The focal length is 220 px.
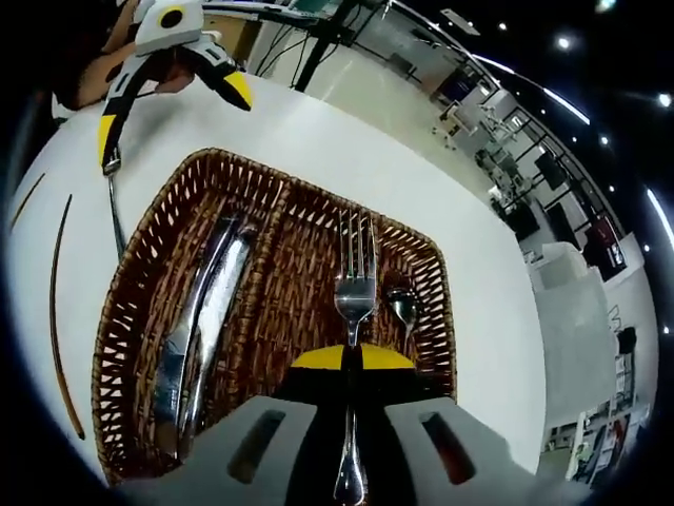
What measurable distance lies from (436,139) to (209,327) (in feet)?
12.928

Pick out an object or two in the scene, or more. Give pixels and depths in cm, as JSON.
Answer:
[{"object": "spoon", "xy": [403, 308], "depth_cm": 20.4}, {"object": "wicker tray", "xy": [200, 185], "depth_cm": 16.1}, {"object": "fork", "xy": [354, 276], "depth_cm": 14.1}]

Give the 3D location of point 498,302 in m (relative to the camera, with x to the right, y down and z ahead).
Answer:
(0.284, 0.108, 0.346)

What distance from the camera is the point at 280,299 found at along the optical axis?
0.531ft

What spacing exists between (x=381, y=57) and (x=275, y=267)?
5850mm

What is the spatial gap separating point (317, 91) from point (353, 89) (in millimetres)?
807

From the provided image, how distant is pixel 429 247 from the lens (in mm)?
221

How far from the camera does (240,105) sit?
0.560ft

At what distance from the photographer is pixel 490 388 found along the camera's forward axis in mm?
232

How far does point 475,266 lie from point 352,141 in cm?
30.4

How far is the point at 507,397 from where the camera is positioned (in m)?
0.239

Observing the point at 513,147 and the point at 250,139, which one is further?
the point at 513,147

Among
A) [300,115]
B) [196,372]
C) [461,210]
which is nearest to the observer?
[196,372]

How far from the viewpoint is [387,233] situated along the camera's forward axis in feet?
0.698

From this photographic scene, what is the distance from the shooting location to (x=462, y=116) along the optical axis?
3287mm

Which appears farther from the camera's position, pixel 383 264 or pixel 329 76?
pixel 329 76

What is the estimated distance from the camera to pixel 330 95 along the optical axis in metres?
2.262

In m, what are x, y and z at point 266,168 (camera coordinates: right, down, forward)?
(-0.064, -0.060, 0.159)
